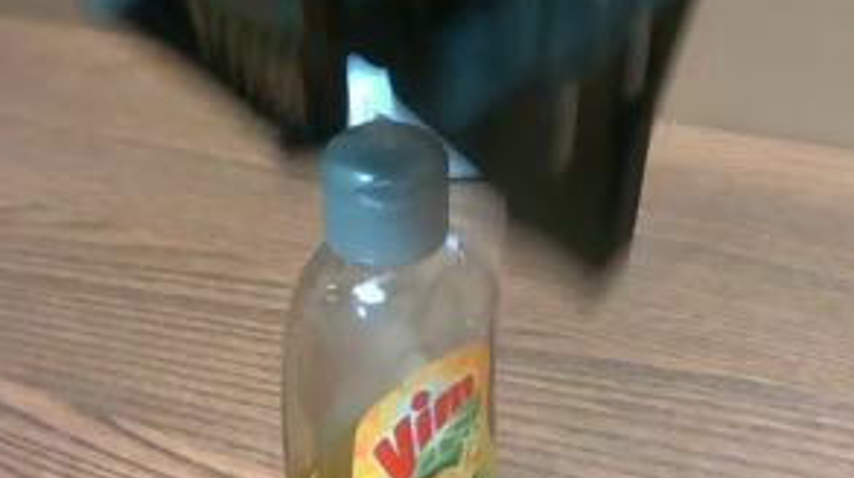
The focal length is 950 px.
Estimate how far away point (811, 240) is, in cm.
50.0
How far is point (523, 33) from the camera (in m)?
0.152
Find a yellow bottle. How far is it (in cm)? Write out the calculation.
Position in the image: (389, 351)
Endpoints: (284, 389), (491, 389)
Span in pixels = 491 − 284 = 207 px
Actual span ≈ 5.3 cm
Depth = focal length × actual span ÷ span in pixels = 950 × 5.3 ÷ 207 = 24.3 cm
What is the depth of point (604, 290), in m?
0.459
